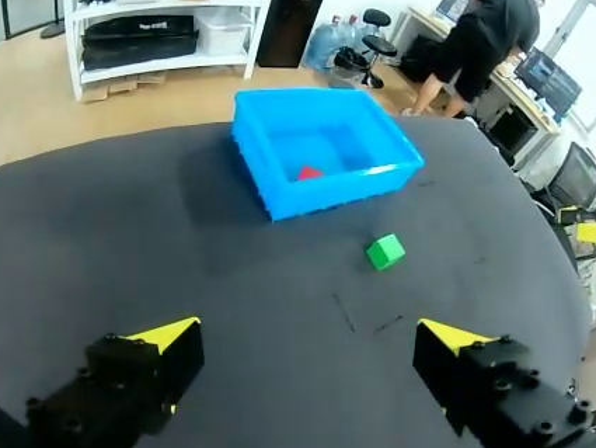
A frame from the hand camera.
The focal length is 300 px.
Operator: Depth-wise, how much farther is the surface at (394,82) than the surface at (194,146) (centimetres)?
Robot: 202.3
Operator: For this image, determine the depth of the box at (328,149). Answer in centimetres.
Robot: 43.8
Operator: Compare the depth of the surface at (358,139) and the surface at (289,436); which is closer to the camera?
Robot: surface at (289,436)
Operator: What's the camera's distance to the surface at (146,155) (centimetres)?
Robot: 34.4
Operator: So how far away from us is the surface at (432,399) in this picture (centimetres)?
Robot: 27.0
